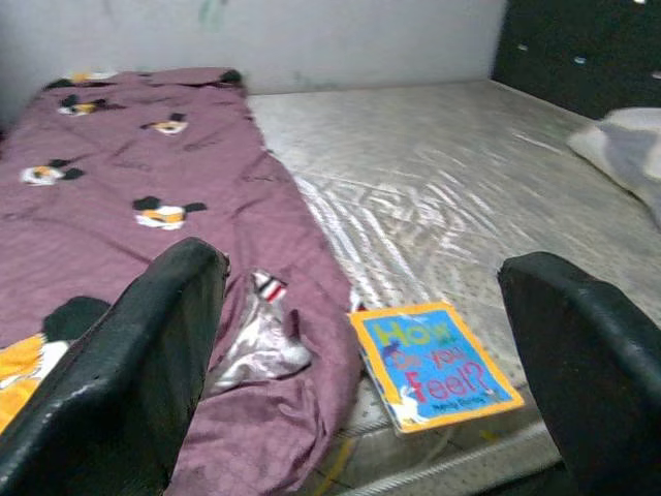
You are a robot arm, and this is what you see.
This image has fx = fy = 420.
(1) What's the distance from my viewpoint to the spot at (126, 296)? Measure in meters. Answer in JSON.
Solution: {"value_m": 0.072}
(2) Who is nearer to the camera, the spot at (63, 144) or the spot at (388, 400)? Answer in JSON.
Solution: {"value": "spot at (388, 400)"}
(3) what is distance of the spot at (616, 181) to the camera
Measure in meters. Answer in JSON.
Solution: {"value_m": 1.061}
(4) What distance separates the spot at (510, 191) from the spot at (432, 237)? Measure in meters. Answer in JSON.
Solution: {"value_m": 0.306}
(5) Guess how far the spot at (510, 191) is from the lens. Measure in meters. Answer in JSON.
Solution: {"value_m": 0.994}
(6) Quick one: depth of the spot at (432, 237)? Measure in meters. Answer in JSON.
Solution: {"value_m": 0.820}
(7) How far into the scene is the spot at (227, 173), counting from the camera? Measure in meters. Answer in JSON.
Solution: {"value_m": 0.958}
